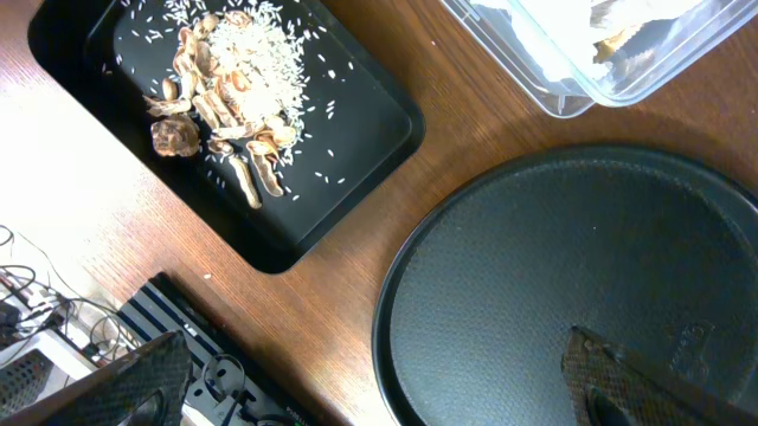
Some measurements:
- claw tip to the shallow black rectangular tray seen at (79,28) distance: 38 centimeters
